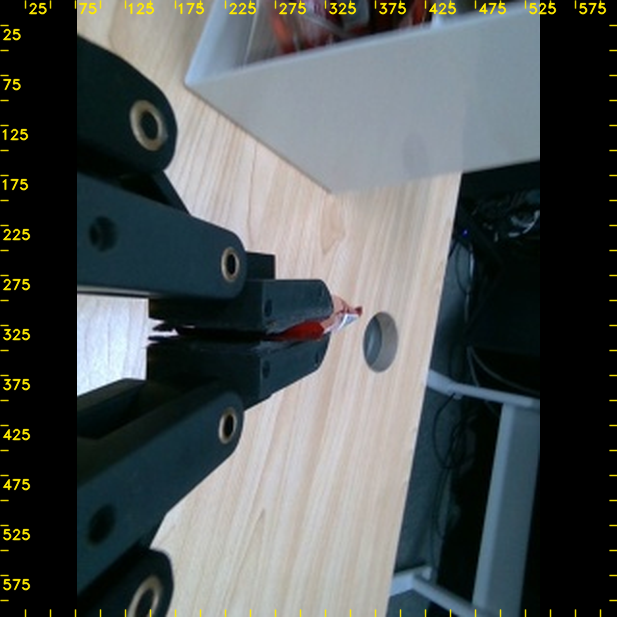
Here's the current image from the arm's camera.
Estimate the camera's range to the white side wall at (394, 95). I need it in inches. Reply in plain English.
Its depth is about 7.2 in.
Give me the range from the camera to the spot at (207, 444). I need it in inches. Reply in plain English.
Depth: 2.7 in.
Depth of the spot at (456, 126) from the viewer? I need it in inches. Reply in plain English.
About 7.7 in from the camera.
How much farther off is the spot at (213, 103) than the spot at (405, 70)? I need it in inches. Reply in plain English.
by 2.1 in
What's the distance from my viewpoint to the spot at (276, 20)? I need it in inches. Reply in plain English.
It's about 6.5 in away.
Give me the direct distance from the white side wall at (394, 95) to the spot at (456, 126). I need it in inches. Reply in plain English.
Approximately 1.4 in.
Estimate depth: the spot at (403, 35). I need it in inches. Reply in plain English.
Approximately 5.9 in.
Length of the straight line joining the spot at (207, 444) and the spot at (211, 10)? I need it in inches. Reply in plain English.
Estimated: 9.6 in.
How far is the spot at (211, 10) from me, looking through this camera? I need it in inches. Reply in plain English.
About 8.7 in.
